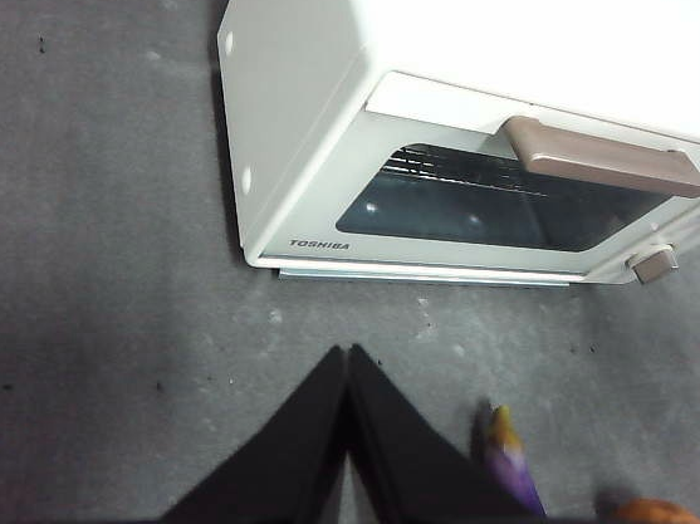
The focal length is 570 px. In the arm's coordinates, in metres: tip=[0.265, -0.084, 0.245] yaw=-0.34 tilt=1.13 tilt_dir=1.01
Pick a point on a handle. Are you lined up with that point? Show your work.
Handle: at (554, 152)
Where the gripper would land, going straight down: below the image
Gap right in the image ≈ 0.116 m
Gap up in the image ≈ 0.144 m
Image right, in the arm's axes = (cos(yaw), sin(yaw)) = (cos(-0.34), sin(-0.34)) = (0.943, -0.333)
Image up, in the arm's axes = (-sin(yaw), cos(yaw)) = (0.333, 0.943)
Move = gap right * image right + gap up * image up = 0.116 * (0.943, -0.333) + 0.144 * (0.333, 0.943) = (0.157, 0.097) m
Target = tip + move = (0.265, -0.084) + (0.157, 0.097) = (0.422, 0.013) m
Length of the move = sqrt(0.157^2 + 0.097^2) = 0.185 m
Lined up (within 0.02 m)? 0.185 >= 0.02, so no
